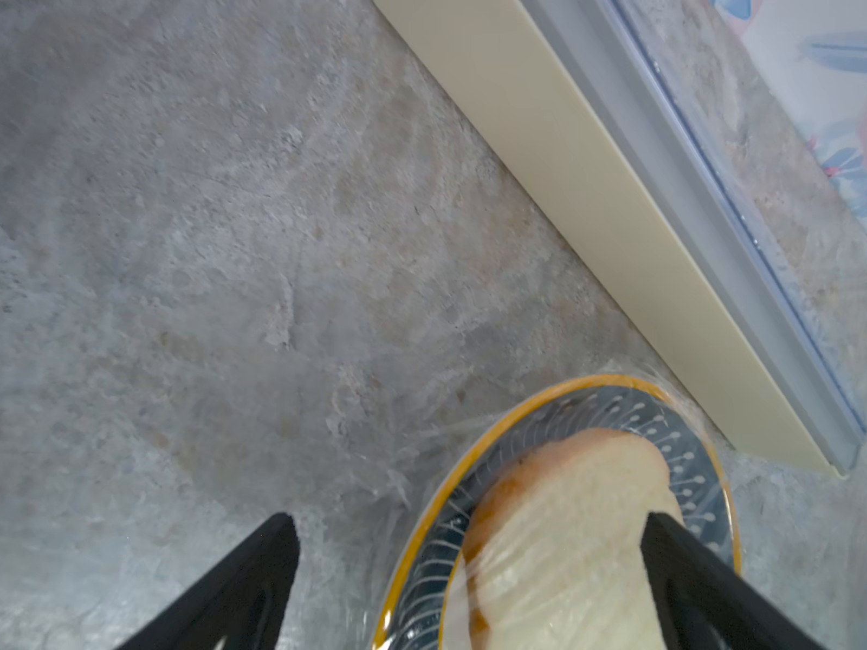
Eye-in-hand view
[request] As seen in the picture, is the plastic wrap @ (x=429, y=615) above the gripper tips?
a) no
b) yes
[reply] a
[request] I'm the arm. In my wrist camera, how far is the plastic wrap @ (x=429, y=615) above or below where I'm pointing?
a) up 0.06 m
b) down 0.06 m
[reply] b
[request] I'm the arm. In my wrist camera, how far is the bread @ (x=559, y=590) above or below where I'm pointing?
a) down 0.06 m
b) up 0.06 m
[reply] a
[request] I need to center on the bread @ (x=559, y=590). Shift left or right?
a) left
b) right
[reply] b
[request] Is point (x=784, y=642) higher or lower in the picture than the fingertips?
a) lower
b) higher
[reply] a
